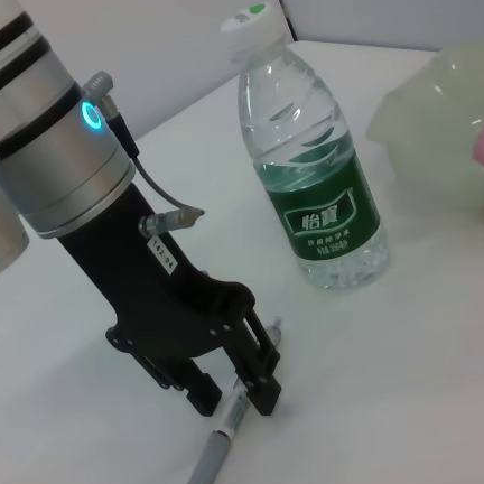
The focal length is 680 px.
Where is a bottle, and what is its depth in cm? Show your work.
Position in the image: (309, 166)
Endpoints: (255, 166), (348, 129)
Size in pixels = sqrt((348 - 255)**2 + (166 - 129)**2) = 100 px
Actual size ~ 5.8 cm
Depth = focal length * actual size / size in pixels = 680 * 5.8 / 100 = 39.4 cm
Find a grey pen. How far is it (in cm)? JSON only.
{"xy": [213, 462], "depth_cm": 36.1}
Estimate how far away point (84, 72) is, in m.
0.828
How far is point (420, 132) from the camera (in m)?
0.493
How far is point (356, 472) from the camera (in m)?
0.325
